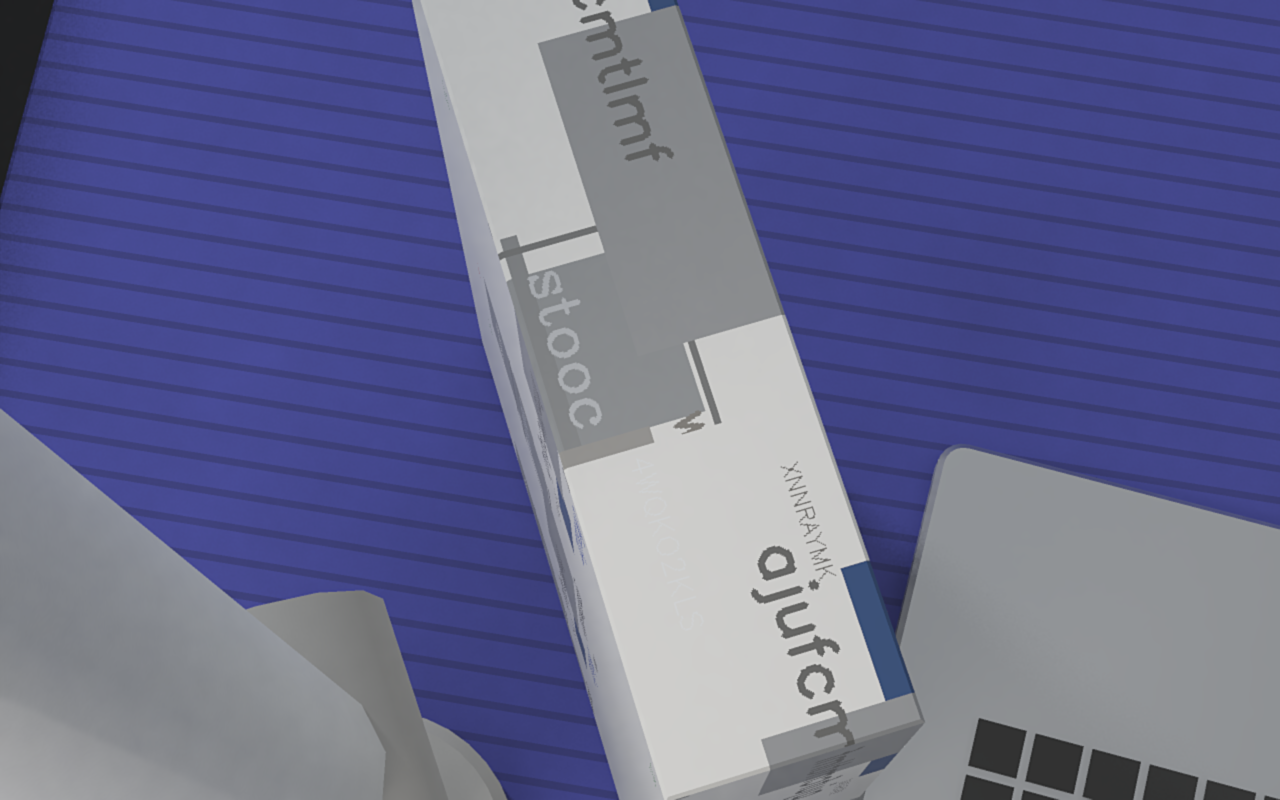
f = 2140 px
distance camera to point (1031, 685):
70.4cm.
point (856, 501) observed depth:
73.4cm.
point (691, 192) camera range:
45.0cm.
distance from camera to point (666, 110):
45.5cm.
